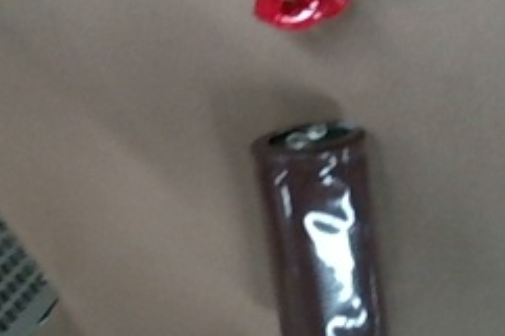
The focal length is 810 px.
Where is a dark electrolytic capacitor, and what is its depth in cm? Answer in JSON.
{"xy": [309, 165], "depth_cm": 20.1}
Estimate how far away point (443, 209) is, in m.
0.22
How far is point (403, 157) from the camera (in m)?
0.22
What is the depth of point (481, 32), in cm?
20.7
